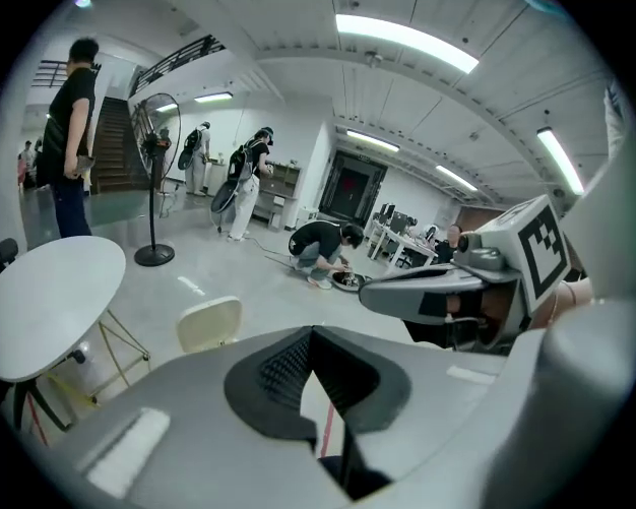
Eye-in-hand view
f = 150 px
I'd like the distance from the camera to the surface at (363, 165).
15.4 feet.

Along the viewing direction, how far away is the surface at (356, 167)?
15.6 feet.

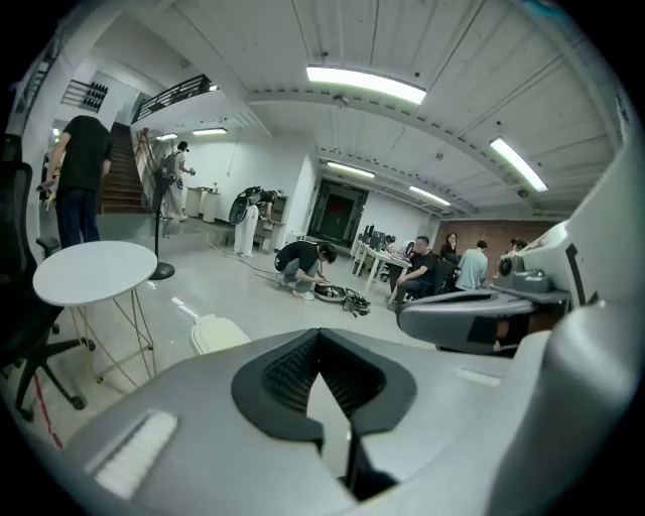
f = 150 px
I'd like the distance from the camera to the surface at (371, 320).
5.8 feet.

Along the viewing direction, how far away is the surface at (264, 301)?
5.0 feet.

